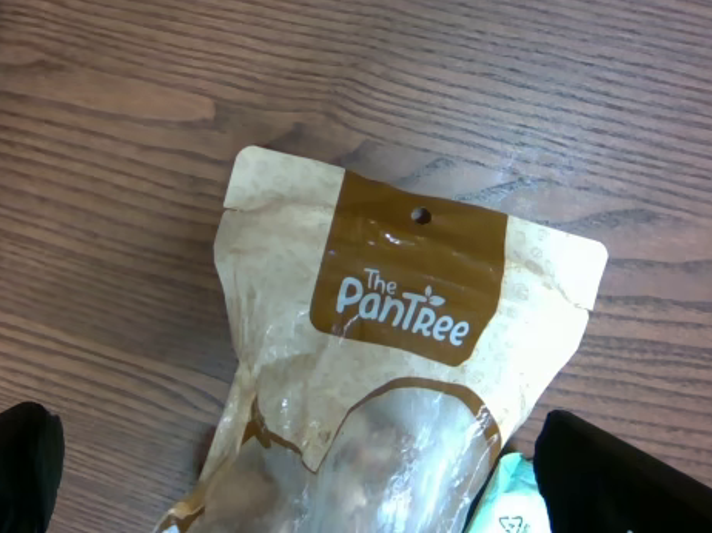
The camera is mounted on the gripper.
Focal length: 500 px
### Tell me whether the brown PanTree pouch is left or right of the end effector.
right

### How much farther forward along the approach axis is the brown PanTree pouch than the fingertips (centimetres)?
8.7

